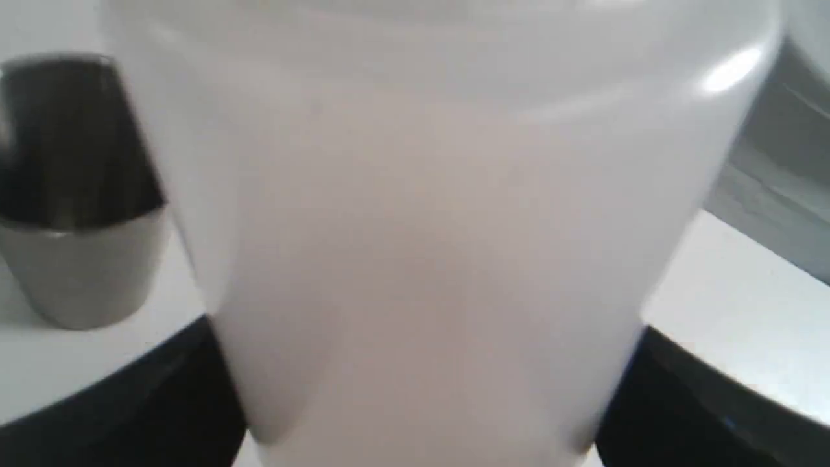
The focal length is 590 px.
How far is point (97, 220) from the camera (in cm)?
30.6
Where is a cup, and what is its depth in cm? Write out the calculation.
Position in the image: (77, 194)
Opposite edges: (82, 54), (82, 330)
Span in the image = 330 − 54 = 276 px
Physical span ≈ 13.9 cm
Depth = focal length × physical span ÷ span in the image = 590 × 13.9 ÷ 276 = 29.7 cm
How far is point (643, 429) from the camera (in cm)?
10.0
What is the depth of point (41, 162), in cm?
27.1
